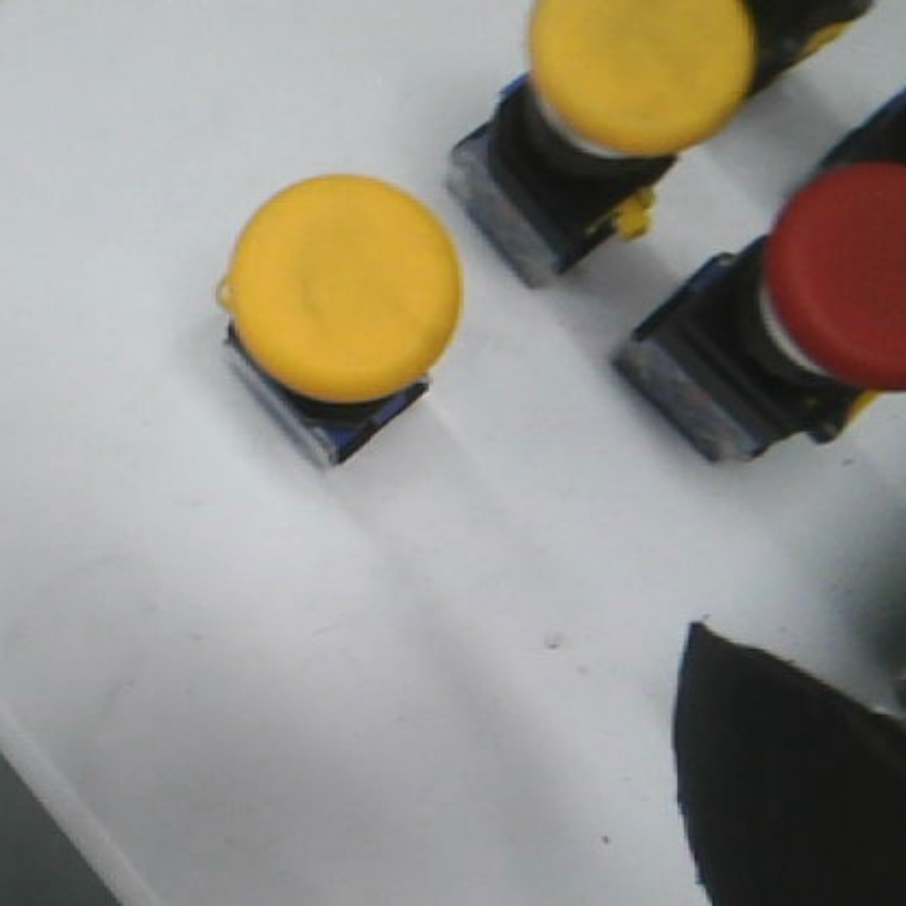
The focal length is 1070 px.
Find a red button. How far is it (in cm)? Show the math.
Pixel: (876, 255)
Edges: (877, 164), (877, 388)
Span in pixels = 388 - 164 = 224 px
Actual span ~ 3.7 cm
Depth = focal length * actual span / span in pixels = 1070 * 3.7 / 224 = 17.7 cm
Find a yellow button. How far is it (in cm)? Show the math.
Pixel: (345, 284)
Edges: (238, 246), (452, 332)
Span in pixels = sqrt((452 - 238)**2 + (332 - 246)**2) = 231 px
Actual span ~ 3.7 cm
Depth = focal length * actual span / span in pixels = 1070 * 3.7 / 231 = 17.1 cm
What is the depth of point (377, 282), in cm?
17.0
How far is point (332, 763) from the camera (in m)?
0.231
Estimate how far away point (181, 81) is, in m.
0.253
